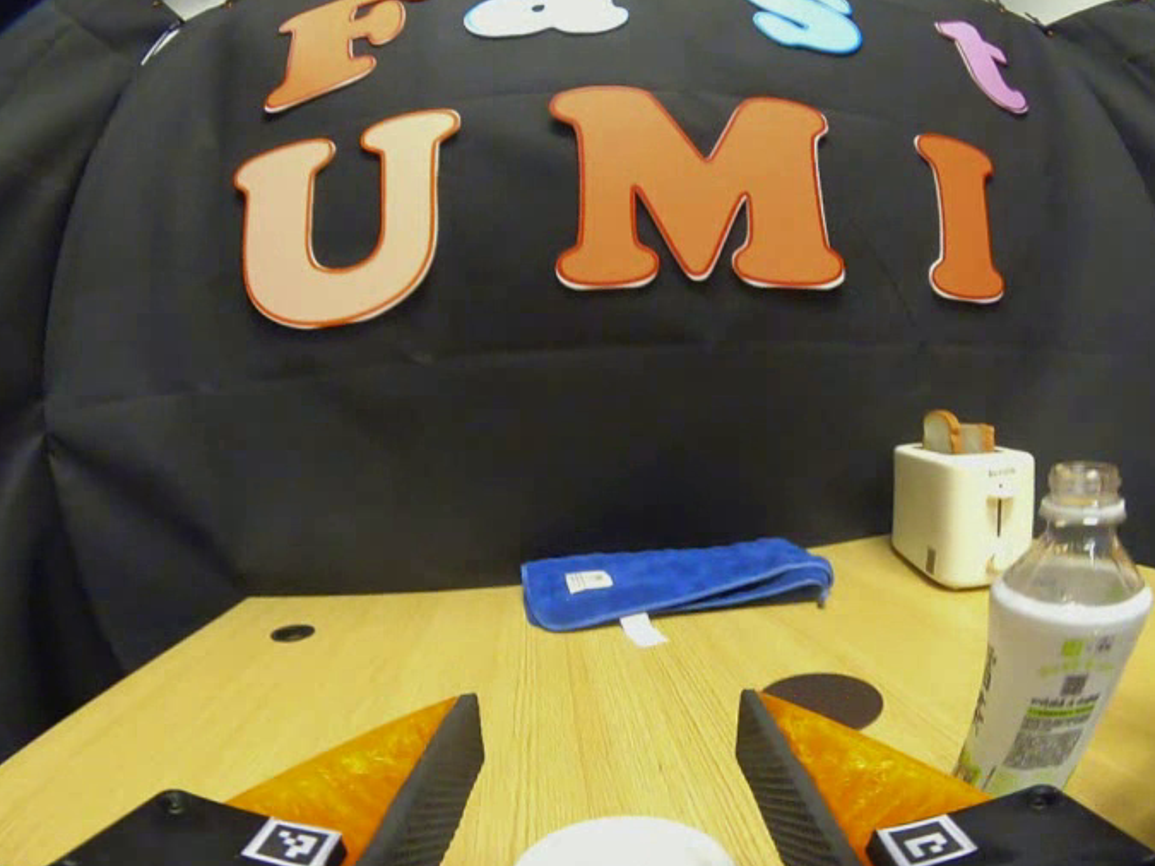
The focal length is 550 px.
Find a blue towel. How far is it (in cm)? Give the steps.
Location: (591, 589)
Opposite edges: (526, 598), (827, 561)
Size in the image = sqrt((827 - 526)**2 + (598 - 561)**2) = 303 px
Actual size ~ 35.0 cm
Distance = focal length * actual size / size in the image = 550 * 35.0 / 303 = 63.5 cm
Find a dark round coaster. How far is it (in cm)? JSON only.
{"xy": [834, 697], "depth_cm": 36.9}
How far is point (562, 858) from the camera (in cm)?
17.0
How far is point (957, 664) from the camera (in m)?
0.373
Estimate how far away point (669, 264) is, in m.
0.604
